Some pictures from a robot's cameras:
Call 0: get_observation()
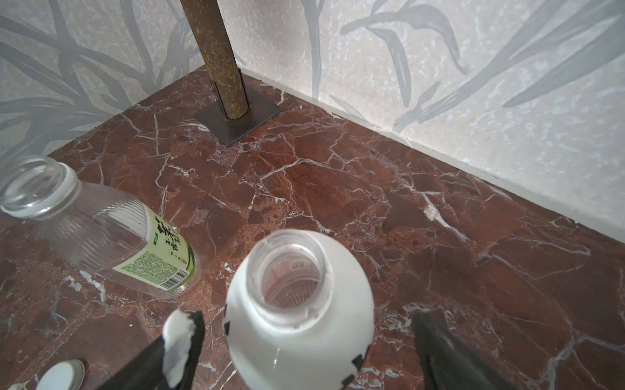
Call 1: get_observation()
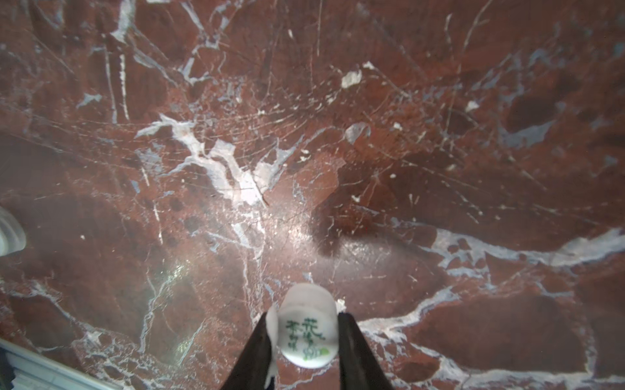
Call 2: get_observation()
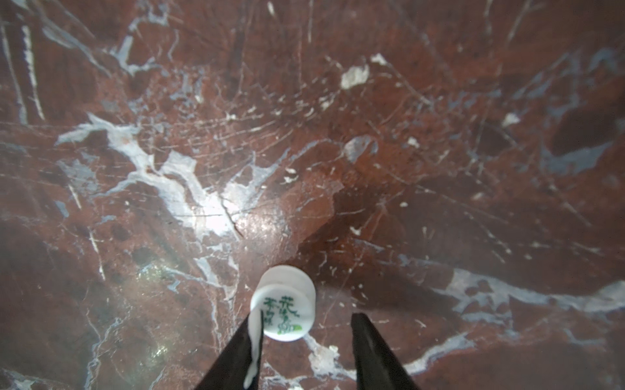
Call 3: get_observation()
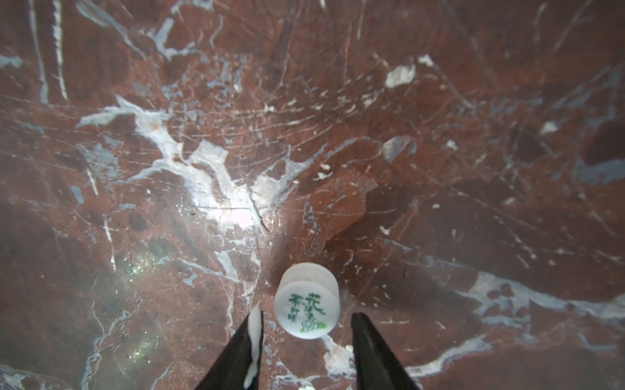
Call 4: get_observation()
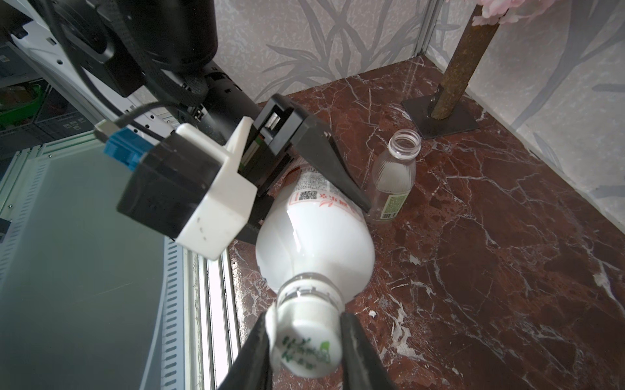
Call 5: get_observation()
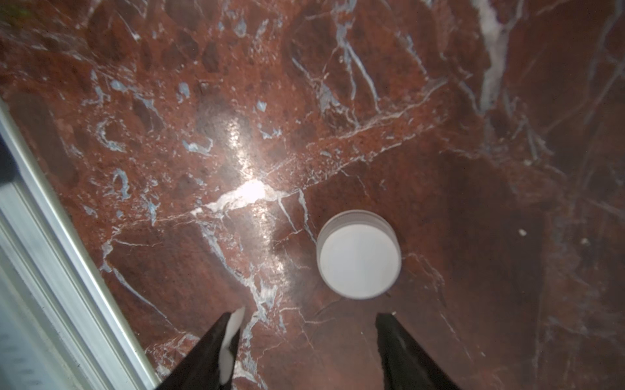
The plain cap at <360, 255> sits 105 mm from the camera.
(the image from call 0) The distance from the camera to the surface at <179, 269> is 250 mm.
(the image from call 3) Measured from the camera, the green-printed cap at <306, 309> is 93 mm away.
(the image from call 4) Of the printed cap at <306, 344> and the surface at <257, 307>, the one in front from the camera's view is the printed cap at <306, 344>.
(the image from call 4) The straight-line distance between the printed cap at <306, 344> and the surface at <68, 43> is 248 mm.
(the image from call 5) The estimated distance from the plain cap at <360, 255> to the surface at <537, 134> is 87 mm.
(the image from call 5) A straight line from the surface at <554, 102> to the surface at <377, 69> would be 70 mm long.
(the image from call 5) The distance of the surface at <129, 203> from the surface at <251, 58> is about 102 mm.
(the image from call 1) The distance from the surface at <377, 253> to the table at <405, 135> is 61 mm.
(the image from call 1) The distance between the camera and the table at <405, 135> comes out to 102 mm.
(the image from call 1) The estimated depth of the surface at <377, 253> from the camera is 124 mm.
